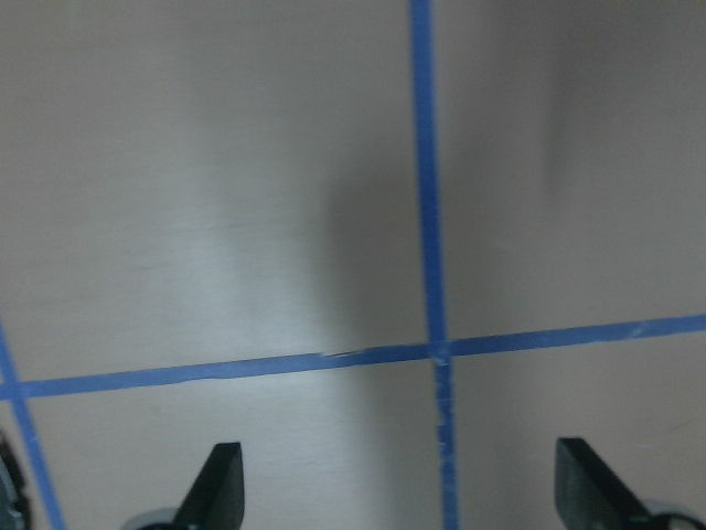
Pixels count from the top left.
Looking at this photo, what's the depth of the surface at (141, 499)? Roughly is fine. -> Looks like 0.31 metres.
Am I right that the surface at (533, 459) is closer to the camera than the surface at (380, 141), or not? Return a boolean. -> false
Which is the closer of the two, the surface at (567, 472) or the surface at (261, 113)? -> The surface at (567, 472).
